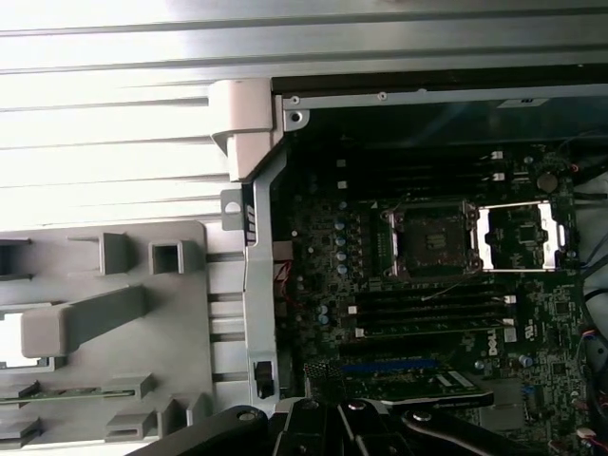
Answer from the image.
Q1. Need depth of the surface at (335, 347) from the camera. Report lengths in centimeters. Return JSON.
A1. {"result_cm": 35.6}

Q2. Which is closest to the camera between the surface at (129, 22) and the surface at (290, 129)? Return JSON.
A2. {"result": "surface at (290, 129)"}

Q3. Give the depth of the surface at (584, 244) relative to the camera. Report lengths in centimeters. Return JSON.
A3. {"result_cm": 37.6}

Q4. Camera-to-surface at (211, 260) range in centimeters? Return JSON.
A4. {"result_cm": 37.7}

Q5. What's the depth of the surface at (265, 136) in this frame in centimeters? Return JSON.
A5. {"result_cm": 21.3}

Q6. How far into the scene is the surface at (435, 98), counting from the camera in centimeters? Return JSON.
A6. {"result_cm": 21.4}

Q7. What's the length of the vector from the surface at (211, 260) to the surface at (584, 244) in centimeters? Return JSON.
A7. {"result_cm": 37.6}

Q8. Checking: how far is the surface at (265, 136) from the surface at (335, 347) in centimeters? Return JSON.
A8. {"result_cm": 22.3}

